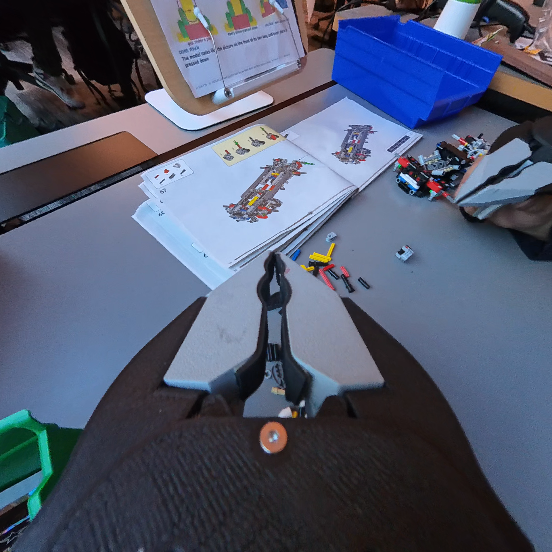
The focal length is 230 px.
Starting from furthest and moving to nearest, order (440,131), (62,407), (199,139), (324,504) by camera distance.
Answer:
(440,131)
(199,139)
(62,407)
(324,504)

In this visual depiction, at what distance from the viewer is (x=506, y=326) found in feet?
0.883

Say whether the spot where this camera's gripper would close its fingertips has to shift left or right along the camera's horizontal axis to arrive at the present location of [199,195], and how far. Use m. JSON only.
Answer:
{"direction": "left", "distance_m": 0.100}

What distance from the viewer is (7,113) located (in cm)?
110.9

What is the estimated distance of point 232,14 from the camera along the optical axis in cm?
33.8

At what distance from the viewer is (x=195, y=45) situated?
31.2 cm

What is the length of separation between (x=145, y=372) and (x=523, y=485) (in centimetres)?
31.1

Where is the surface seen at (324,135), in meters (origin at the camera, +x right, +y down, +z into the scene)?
(0.092, -0.267, 0.440)

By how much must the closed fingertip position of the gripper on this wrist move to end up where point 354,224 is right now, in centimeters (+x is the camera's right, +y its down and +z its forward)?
(11.4, -5.9, 18.2)

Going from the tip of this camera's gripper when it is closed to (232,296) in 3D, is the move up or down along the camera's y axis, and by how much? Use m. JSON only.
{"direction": "down", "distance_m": 0.023}

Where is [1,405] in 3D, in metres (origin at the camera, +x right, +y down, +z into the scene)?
(-0.224, 0.106, 0.189)

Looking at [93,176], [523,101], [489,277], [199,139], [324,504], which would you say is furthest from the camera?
[523,101]

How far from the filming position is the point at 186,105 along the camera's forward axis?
324 millimetres

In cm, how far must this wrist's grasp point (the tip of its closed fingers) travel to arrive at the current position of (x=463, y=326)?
25.3

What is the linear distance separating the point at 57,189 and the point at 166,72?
0.214 m

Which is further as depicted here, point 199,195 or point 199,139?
point 199,139

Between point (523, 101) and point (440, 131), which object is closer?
point (440, 131)

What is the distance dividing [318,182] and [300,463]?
1.156ft

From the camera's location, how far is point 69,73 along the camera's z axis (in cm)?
177.2

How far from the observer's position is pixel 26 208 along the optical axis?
11.62 inches

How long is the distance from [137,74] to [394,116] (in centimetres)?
213.3

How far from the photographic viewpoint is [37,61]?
1.371 metres

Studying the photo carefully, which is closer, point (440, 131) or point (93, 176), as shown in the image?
point (93, 176)

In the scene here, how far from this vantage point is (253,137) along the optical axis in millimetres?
365

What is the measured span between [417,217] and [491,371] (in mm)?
220

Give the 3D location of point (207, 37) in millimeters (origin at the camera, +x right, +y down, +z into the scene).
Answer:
(-95, -330, 321)

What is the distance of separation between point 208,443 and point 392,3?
43.19 inches
